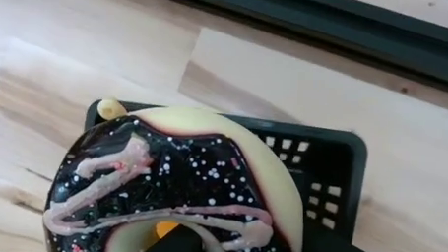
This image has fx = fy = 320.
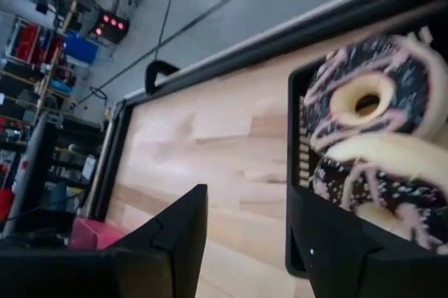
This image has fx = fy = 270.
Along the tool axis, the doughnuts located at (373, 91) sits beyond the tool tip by 6 centimeters.
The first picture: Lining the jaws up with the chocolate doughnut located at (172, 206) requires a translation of 2 centimeters to the left and 2 centimeters up.
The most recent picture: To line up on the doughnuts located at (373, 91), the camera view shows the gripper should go up.
